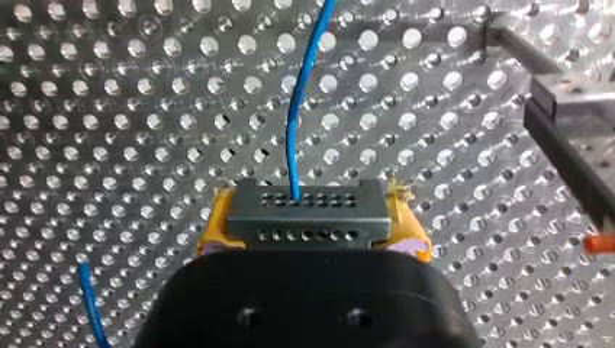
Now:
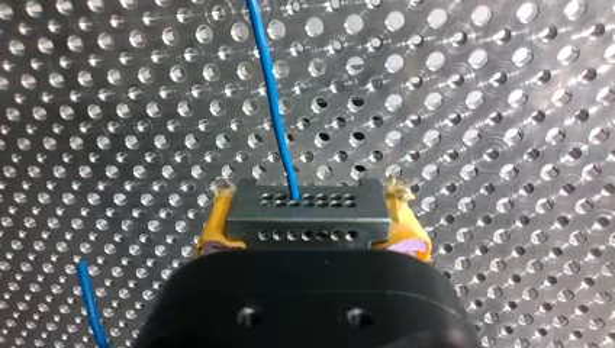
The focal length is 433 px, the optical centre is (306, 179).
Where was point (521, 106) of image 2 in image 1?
hidden
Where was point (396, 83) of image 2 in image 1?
[146, 198]
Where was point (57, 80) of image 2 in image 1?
out of view
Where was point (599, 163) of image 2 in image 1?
hidden
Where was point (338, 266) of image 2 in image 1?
on the gripper
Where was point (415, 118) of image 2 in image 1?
[169, 223]
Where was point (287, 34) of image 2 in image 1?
[53, 156]
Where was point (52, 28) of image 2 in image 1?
out of view
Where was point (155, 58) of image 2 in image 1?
out of view
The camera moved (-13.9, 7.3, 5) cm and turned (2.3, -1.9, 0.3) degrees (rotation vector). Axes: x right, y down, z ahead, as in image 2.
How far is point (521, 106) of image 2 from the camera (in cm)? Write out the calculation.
In image 1: hidden, so can't triangulate
Depth by eye ≈ 21.9 cm
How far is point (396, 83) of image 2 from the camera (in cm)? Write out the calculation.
In image 1: (146, 198)
Lens distortion: small
Without the rotation = (146, 198) rotated by (-2.3, 1.9, -0.3) degrees = (162, 216)
Shift in x = 162 - 396 = -234 px
Pixels from centre = 162 - 306 = -144 px
Depth = (focal length · move right - pixels from centre · move ahead) / shift = (433 · (-13.9) - (-144) · 5) / (-234) = (-6018.7 - (-720)) / (-234) = -5298.7 / (-234) = 22.6 cm
